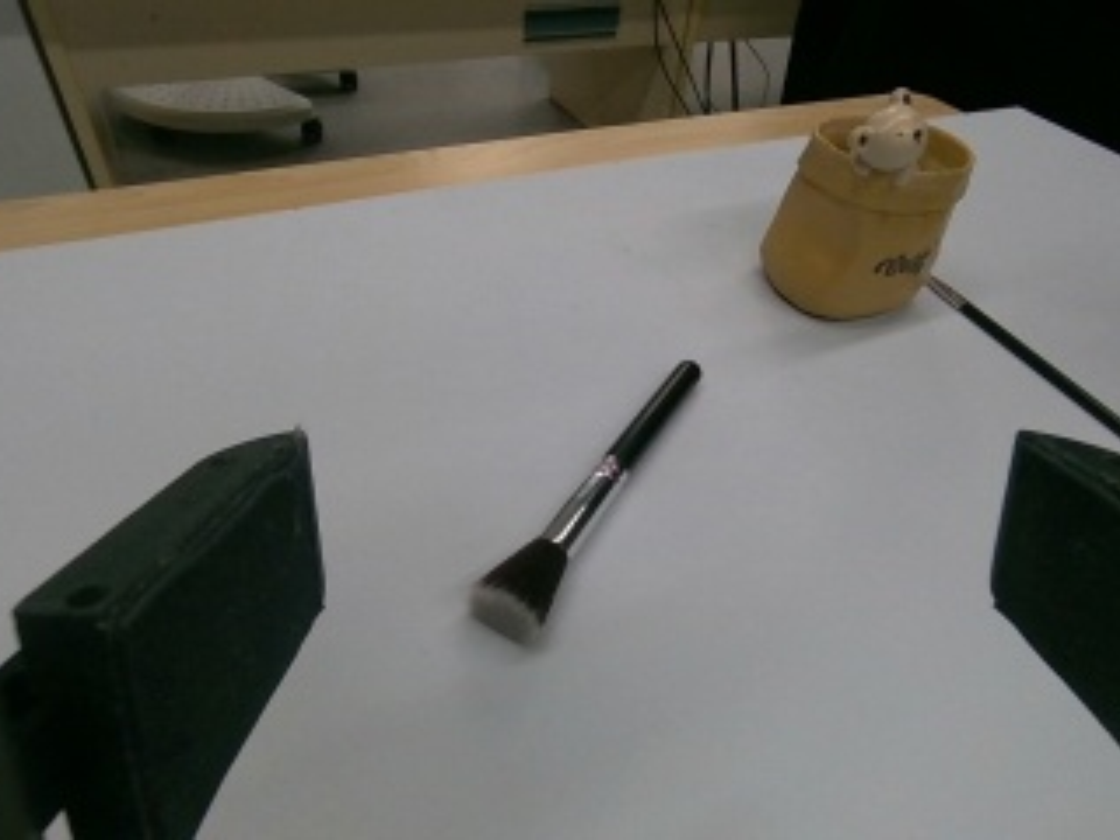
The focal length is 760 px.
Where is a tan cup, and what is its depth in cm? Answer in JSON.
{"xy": [852, 236], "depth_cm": 34.5}
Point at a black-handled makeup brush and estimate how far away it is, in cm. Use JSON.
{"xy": [512, 596], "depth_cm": 22.4}
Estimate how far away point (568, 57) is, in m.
2.069
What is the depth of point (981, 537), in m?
0.278
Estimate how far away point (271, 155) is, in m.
1.777
